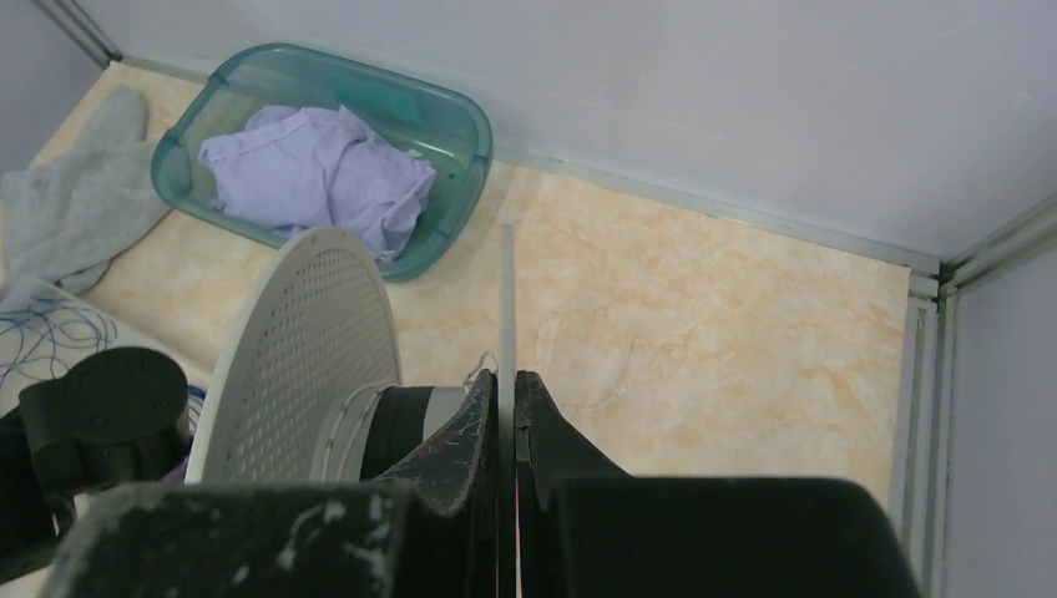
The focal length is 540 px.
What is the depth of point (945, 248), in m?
0.616
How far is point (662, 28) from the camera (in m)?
0.485
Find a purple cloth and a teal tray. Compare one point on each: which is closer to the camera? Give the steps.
Purple cloth: at (309, 171), depth ≈ 57.9 cm
Teal tray: at (428, 118), depth ≈ 65.9 cm
Compare the depths: 57.9 < 65.9
Closer: purple cloth
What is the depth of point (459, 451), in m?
0.087
